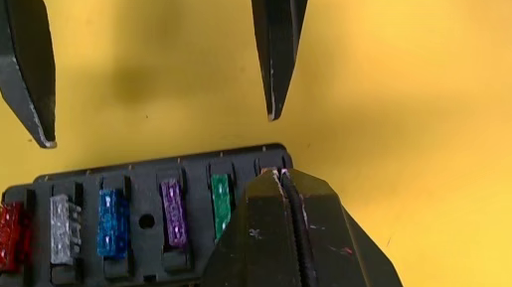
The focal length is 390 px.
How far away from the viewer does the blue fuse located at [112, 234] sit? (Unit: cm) 12 centimetres
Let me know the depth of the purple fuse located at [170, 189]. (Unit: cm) 12 centimetres
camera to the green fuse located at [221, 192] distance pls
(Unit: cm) 12 centimetres
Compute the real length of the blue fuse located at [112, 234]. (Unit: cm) 2 centimetres
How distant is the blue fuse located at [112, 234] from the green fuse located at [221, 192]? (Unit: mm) 35 millimetres
